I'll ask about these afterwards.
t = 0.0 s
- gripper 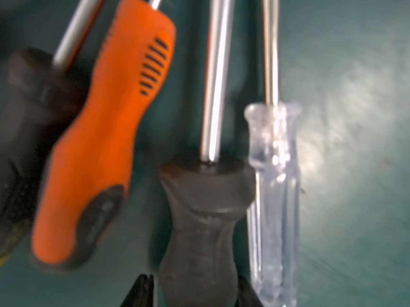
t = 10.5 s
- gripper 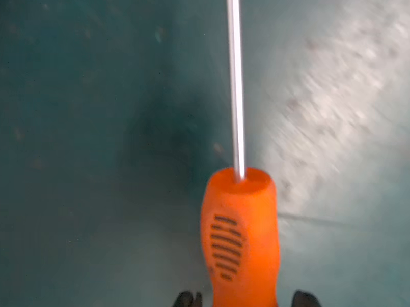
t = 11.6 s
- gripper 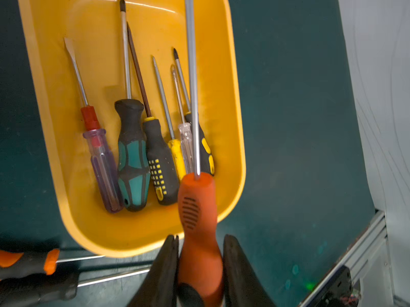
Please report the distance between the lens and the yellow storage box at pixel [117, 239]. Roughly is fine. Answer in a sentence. From the look of it, the yellow storage box at pixel [117, 239] is 6 in from the camera.
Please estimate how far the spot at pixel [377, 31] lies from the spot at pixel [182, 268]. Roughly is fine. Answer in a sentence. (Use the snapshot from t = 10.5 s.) The 3D distance between the spot at pixel [377, 31] and the spot at pixel [182, 268] comes to 4 in.
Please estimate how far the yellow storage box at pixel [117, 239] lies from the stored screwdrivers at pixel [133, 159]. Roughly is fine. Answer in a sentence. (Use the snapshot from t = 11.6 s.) The segment joining the yellow storage box at pixel [117, 239] and the stored screwdrivers at pixel [133, 159] has a length of 3 in.
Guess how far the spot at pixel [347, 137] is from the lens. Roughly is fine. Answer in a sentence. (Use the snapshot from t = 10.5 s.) The spot at pixel [347, 137] appears at a camera distance of 4 in.
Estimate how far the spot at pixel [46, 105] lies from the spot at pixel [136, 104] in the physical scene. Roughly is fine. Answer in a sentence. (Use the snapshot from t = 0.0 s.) As the crow flies, the spot at pixel [136, 104] to the spot at pixel [46, 105] is 1 in.
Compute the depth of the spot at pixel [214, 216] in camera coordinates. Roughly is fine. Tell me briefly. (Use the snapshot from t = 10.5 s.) The spot at pixel [214, 216] sits 3 in from the camera.
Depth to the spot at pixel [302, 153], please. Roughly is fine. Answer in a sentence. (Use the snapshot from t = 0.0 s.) From where the picture was taken, the spot at pixel [302, 153] is about 3 in away.
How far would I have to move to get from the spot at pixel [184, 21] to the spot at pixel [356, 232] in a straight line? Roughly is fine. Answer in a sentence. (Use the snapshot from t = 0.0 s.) The direct distance between the spot at pixel [184, 21] and the spot at pixel [356, 232] works out to 4 in.
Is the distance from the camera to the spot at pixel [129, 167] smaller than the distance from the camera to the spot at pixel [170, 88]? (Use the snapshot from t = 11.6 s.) Yes
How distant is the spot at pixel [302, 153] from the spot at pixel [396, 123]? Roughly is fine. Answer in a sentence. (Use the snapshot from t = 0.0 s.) Measured in 3D, the distance from the spot at pixel [396, 123] to the spot at pixel [302, 153] is 1 in.
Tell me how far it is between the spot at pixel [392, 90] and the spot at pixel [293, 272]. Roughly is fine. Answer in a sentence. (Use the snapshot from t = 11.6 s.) A straight line from the spot at pixel [392, 90] to the spot at pixel [293, 272] would be 16 in long.
